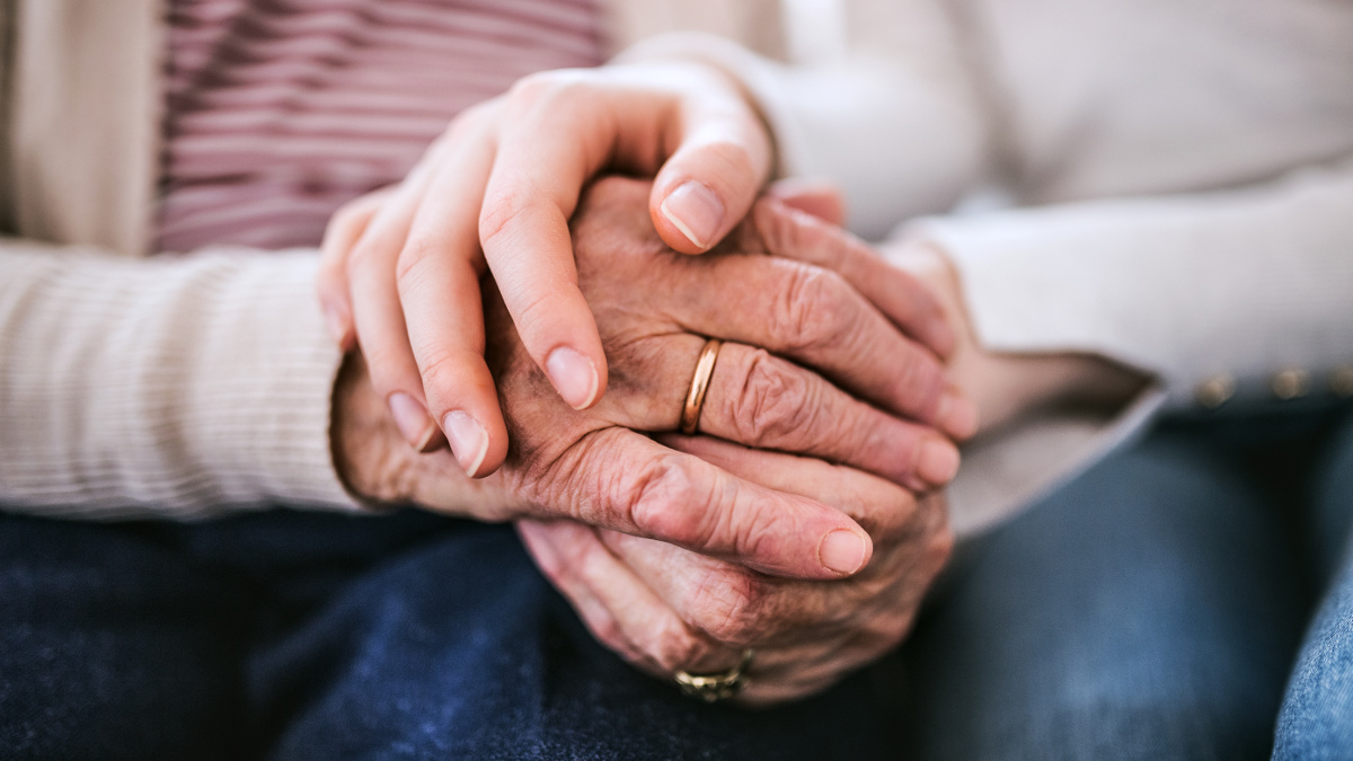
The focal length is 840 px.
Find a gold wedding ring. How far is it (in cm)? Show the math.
Pixel: (699, 386)
Endpoints: (684, 433), (713, 338)
Span in pixels = sqrt((713 - 684)^2 + (433 - 338)^2) = 99 px
True span ≈ 2.0 cm
Distance = focal length * true span / span in pixels = 840 * 2.0 / 99 = 17.0 cm
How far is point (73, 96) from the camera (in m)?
0.23
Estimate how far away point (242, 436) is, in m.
0.19
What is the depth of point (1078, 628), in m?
0.21
